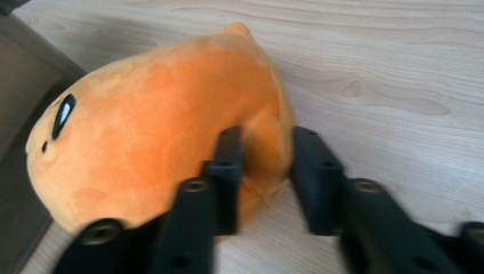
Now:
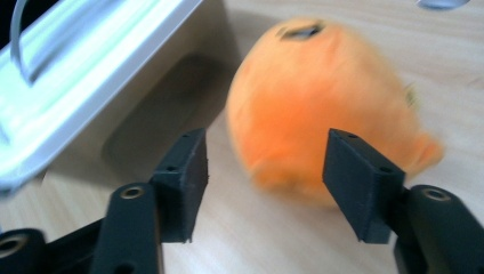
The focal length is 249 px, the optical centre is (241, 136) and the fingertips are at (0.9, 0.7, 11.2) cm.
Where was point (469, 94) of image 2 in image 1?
[343, 104]
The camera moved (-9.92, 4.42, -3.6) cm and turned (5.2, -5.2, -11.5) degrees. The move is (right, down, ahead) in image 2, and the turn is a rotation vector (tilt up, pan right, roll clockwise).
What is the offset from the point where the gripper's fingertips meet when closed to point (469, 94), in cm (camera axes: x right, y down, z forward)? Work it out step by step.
In image 1: (343, 104)
Lens distortion: small
Corrected for the turn = (343, 104) rotated by (-5.2, 5.2, 11.5) degrees = (372, 150)
Parallax in x = 372 - 469 = -97 px
Pixels from centre = 372 - 241 = 131 px
Depth = (focal length × move right - pixels from centre × move ahead) / parallax = (249 × (-9.92) - 131 × (-3.6)) / (-97) = (-2470.08 - (-471.6)) / (-97) = -1998.48 / (-97) = 20.6 cm
Right of the camera ≈ 19.1 cm
Down from the camera ≈ -3.6 cm
Offset = (right, down, depth) - fingertips = (19.1, -3.6, 20.6) - (0.9, 0.7, 11.2) = (18.2, -4.3, 9.4) cm
If I closed now, would that point be between the fingertips? no
